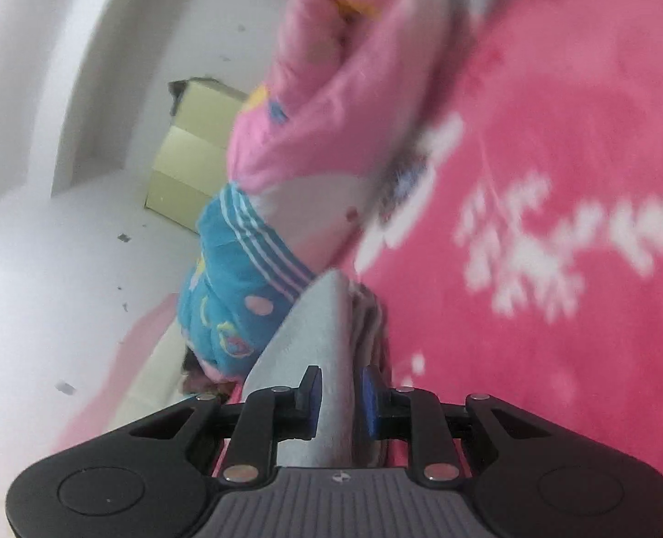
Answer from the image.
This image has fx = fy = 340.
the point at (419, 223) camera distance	34 cm
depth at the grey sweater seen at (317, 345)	26 cm
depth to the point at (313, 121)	45 cm
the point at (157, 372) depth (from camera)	142 cm
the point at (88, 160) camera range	267 cm
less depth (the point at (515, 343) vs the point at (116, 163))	the point at (515, 343)
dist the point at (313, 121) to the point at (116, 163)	329 cm
